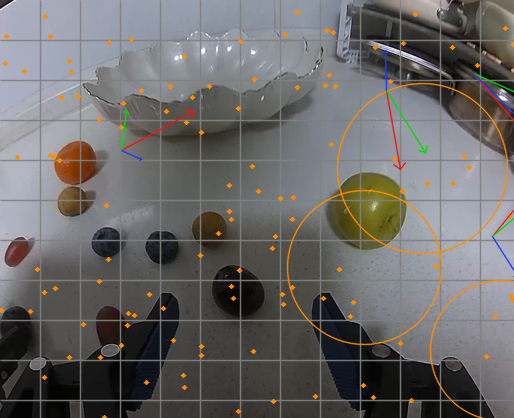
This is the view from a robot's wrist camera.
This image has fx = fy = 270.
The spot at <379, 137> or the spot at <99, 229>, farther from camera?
Of the spot at <379, 137> and the spot at <99, 229>, the one with the larger depth is the spot at <379, 137>.

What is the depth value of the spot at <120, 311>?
From the viewpoint of this photo, the spot at <120, 311> is 13.1 centimeters away.

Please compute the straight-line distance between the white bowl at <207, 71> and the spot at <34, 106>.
Going straight from the white bowl at <207, 71> to the spot at <34, 106> covers 30.5 centimeters.

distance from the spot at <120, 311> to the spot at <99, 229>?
As the crow flies, the spot at <120, 311> to the spot at <99, 229> is 8.2 centimeters.

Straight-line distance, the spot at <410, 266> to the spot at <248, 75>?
The Euclidean distance from the spot at <410, 266> to the spot at <248, 75> measures 31.7 centimeters.

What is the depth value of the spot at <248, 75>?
The distance between the lens and the spot at <248, 75> is 34.7 centimeters.

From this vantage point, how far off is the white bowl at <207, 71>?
Judging by eye, the white bowl at <207, 71> is 36.6 centimeters from the camera.

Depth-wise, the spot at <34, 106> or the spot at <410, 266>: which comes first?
Checking the spot at <34, 106> against the spot at <410, 266>, the one with less depth is the spot at <410, 266>.

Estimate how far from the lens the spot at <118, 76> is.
The picture puts the spot at <118, 76> at a depth of 30.0 centimeters.

